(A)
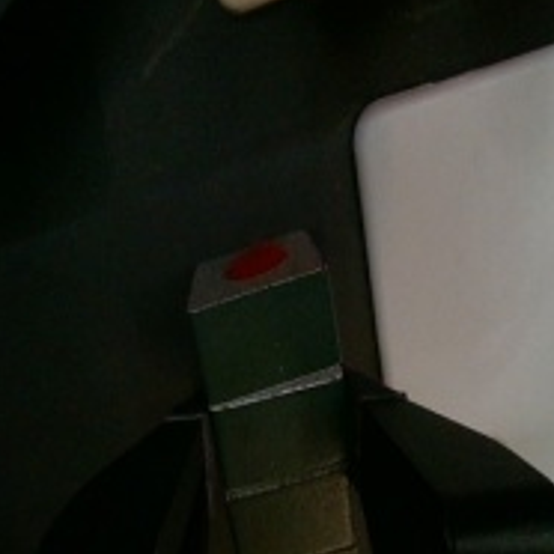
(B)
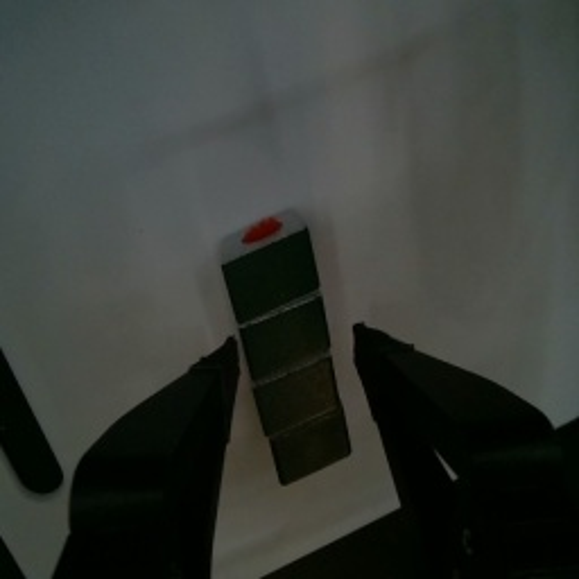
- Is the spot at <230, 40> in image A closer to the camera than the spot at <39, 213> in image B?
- Yes.
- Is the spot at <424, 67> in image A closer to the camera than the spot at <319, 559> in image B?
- Yes.
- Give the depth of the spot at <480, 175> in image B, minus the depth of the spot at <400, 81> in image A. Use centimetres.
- 2.8 centimetres.
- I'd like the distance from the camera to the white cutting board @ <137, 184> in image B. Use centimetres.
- 14.6 centimetres.
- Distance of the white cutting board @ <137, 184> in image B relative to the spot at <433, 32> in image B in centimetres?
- 12.9 centimetres.
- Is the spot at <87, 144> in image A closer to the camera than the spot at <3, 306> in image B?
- Yes.
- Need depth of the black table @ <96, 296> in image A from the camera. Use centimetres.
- 14.0 centimetres.
